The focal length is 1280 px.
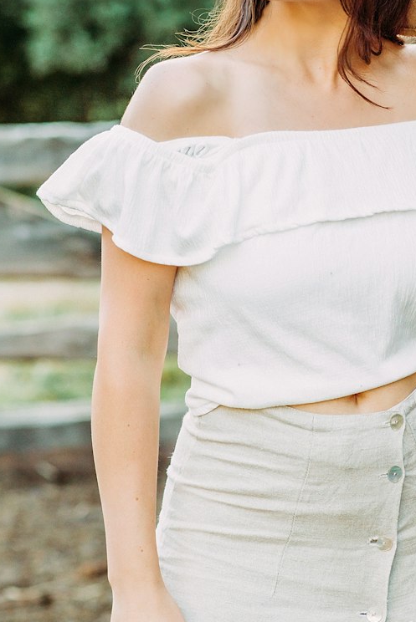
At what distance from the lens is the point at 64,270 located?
5028 millimetres

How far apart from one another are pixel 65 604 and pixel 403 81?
8.50 ft

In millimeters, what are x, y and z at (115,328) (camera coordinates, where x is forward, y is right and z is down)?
(1727, -123, 23)

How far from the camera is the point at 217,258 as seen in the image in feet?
5.67

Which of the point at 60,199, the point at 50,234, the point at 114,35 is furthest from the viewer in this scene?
the point at 114,35

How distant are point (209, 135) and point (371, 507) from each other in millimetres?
558

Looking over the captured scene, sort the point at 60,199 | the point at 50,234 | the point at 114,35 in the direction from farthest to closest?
the point at 114,35
the point at 50,234
the point at 60,199

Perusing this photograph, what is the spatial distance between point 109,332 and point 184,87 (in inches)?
13.9

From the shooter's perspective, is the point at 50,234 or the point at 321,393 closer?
the point at 321,393

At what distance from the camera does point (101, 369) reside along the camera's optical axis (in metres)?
1.73

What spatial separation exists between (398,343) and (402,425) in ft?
0.38

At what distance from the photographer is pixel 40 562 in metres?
4.42

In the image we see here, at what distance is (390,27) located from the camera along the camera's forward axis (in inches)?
75.0

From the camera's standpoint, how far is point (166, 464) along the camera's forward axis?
5205mm

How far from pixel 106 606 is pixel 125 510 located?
2404mm

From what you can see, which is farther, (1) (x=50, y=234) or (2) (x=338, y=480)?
(1) (x=50, y=234)

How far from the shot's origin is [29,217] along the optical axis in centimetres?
500

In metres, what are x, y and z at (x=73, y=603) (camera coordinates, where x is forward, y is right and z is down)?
(4.10, -0.42, 0.91)

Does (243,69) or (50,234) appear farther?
(50,234)

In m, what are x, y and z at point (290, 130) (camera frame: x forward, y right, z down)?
(1.80, 0.12, -0.26)

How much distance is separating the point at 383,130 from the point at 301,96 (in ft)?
0.43

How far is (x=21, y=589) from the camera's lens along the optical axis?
4.22 m

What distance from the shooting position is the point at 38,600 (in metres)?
4.12
